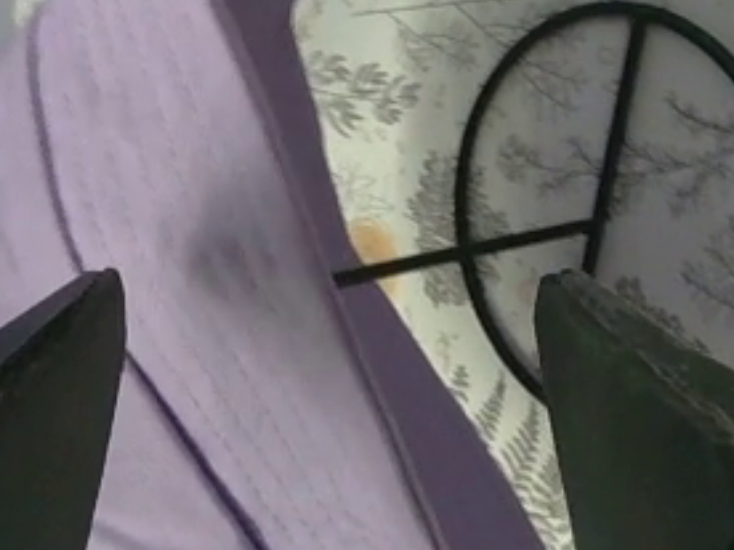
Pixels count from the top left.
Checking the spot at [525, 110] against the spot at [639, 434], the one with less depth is the spot at [639, 434].
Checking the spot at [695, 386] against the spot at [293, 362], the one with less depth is the spot at [695, 386].
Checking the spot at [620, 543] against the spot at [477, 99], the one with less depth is the spot at [620, 543].
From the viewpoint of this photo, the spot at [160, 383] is 7.0 inches away.
